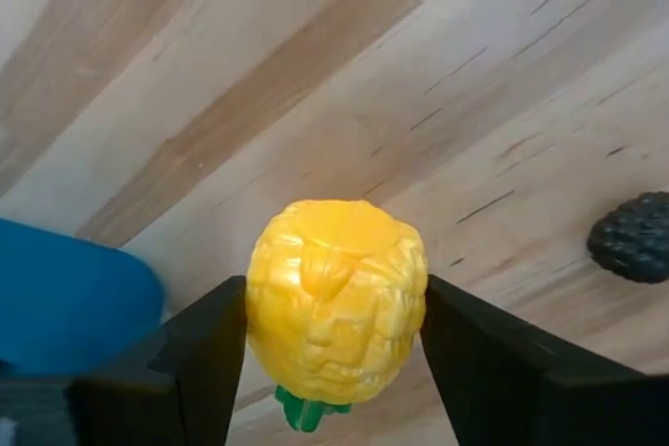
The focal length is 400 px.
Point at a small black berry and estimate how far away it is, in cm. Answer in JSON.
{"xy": [641, 233], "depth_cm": 11.4}
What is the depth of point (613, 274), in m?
0.125
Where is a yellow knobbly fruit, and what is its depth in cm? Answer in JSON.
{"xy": [337, 297], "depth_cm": 8.5}
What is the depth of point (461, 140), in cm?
12.7
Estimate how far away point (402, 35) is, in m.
0.117
